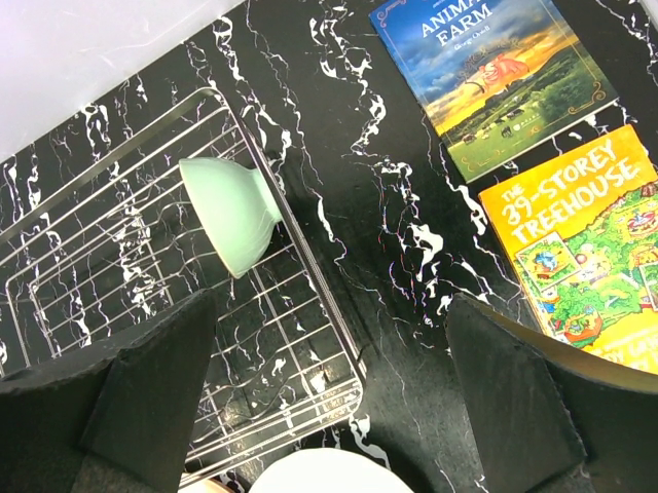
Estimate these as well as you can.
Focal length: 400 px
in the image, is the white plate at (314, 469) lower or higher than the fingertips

lower

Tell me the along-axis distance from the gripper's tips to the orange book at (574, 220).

6.3in

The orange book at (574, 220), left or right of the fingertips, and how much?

8.2in right

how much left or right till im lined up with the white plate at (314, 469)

0.6in left

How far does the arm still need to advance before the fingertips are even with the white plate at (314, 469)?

0.2in

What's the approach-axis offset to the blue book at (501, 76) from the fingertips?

11.4in

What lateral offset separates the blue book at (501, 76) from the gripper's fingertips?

6.4in right

